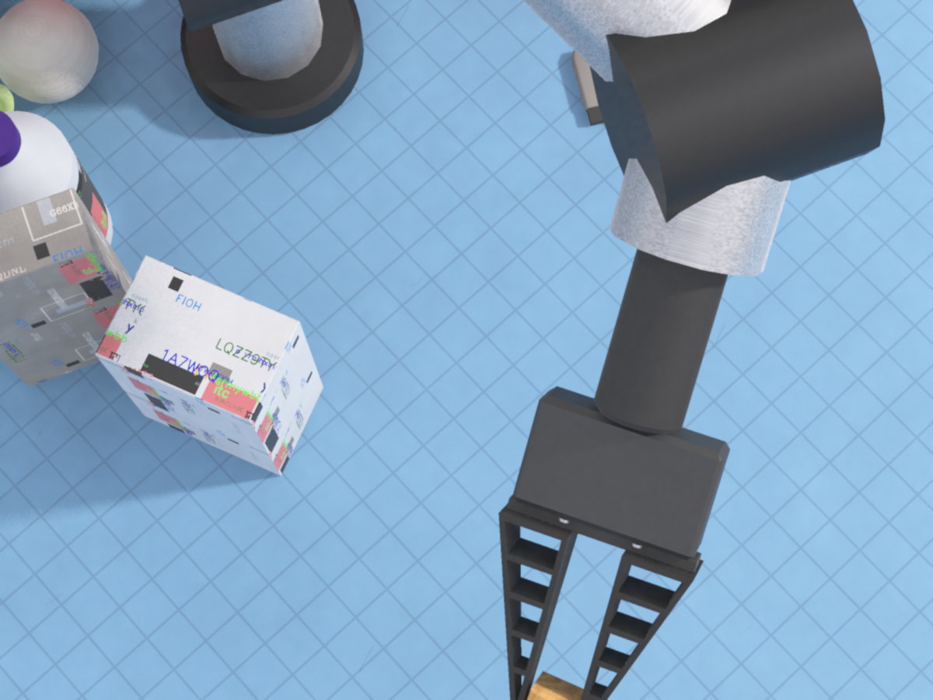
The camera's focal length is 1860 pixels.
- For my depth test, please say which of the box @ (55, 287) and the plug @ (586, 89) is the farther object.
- That's the plug.
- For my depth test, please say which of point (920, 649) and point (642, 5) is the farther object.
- That's point (920, 649).
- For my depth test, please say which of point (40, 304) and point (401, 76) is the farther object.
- That's point (401, 76).
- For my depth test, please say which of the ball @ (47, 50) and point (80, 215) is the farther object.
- That's the ball @ (47, 50).
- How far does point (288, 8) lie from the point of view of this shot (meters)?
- It's roughly 1.091 m from the lens.
